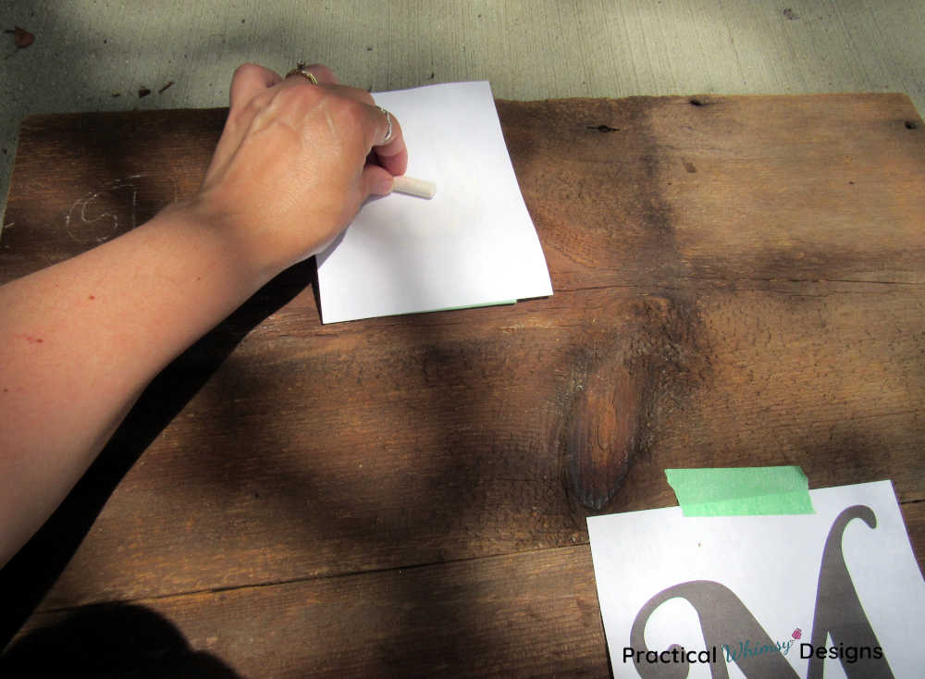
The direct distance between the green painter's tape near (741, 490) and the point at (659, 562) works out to 62 millimeters.
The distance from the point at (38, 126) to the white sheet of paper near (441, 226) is 265 millimeters.
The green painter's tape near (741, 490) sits 359 millimeters from the camera.
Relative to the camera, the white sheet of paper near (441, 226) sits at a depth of 415 millimeters.
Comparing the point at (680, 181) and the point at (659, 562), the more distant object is the point at (680, 181).
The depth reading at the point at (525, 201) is 428 millimeters.
